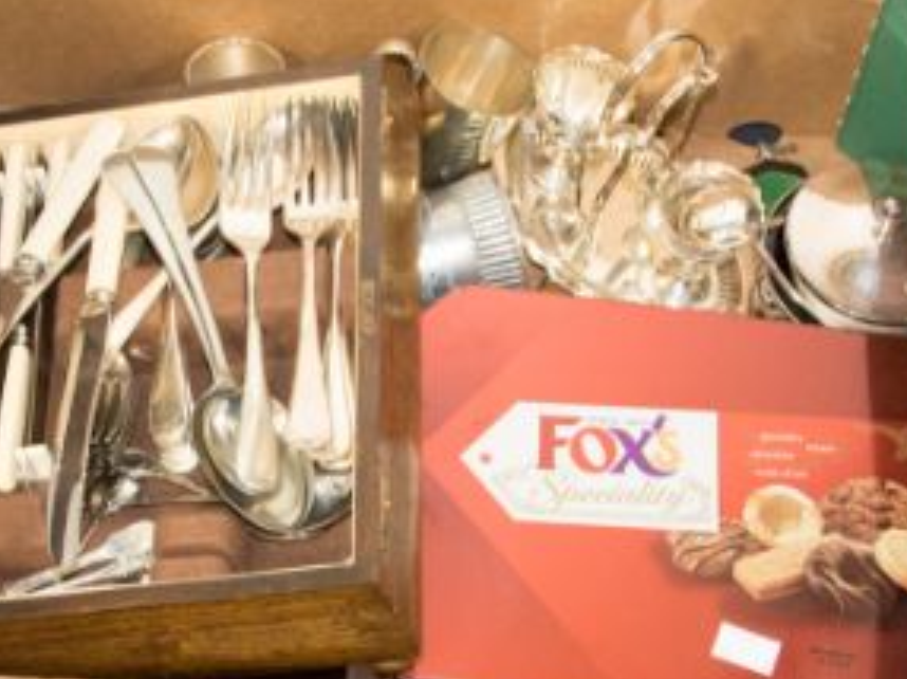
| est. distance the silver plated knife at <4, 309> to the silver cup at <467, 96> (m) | 0.27 |
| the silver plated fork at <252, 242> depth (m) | 1.29 |
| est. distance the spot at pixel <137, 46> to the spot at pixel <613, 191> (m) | 0.25 |
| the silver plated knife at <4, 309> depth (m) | 1.27 |
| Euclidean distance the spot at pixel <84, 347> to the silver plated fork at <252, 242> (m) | 0.10 |
